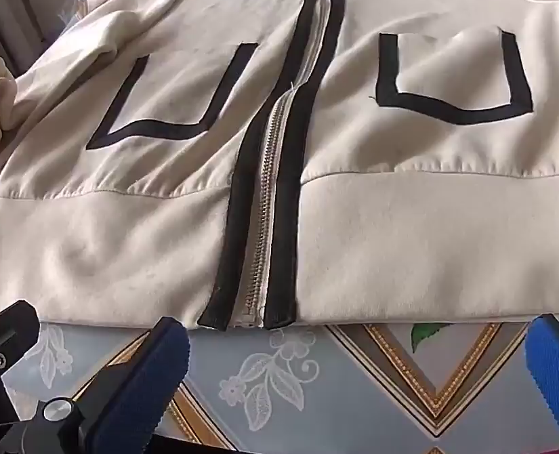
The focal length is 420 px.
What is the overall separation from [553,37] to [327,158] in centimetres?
20.0

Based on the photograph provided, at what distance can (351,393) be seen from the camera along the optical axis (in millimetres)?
154

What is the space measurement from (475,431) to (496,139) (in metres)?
0.143

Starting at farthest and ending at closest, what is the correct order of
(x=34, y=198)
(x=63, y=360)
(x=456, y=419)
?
(x=34, y=198) > (x=63, y=360) > (x=456, y=419)

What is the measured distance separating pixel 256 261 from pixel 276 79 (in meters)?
0.123

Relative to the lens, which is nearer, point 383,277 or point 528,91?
point 383,277

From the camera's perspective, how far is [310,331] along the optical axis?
0.559ft

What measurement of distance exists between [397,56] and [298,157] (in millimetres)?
100

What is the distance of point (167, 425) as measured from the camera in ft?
0.529

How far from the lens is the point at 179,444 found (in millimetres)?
165

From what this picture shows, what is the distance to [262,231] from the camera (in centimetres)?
19.1

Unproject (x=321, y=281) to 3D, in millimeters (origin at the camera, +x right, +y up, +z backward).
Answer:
(17, -23, -173)

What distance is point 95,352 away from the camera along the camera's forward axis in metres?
0.182

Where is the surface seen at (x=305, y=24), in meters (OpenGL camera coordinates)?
(0.015, 0.145, -0.276)

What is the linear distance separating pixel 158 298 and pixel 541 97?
0.771 feet

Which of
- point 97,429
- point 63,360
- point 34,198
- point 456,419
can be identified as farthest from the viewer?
point 34,198

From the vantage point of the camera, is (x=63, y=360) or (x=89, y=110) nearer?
(x=63, y=360)

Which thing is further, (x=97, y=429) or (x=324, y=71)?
(x=324, y=71)

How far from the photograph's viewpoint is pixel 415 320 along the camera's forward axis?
6.38 inches

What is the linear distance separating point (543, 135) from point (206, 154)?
0.185m

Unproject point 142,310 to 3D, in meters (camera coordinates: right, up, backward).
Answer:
(-0.066, -0.039, -0.190)

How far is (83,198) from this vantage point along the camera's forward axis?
218 mm

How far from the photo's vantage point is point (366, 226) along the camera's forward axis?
173 mm
